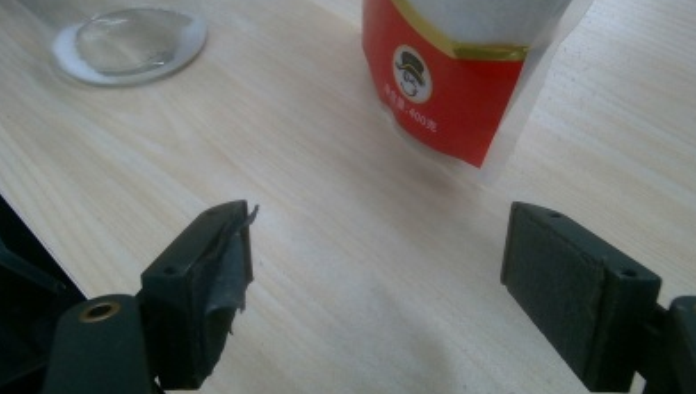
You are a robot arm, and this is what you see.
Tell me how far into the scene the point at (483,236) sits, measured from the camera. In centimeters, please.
15.5
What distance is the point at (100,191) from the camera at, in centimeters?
15.5
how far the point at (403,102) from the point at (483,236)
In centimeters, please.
6.3
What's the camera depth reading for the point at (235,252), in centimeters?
8.1
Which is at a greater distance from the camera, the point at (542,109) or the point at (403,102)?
point at (542,109)
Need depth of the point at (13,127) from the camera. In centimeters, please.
17.2
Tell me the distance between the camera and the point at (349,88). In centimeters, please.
19.7
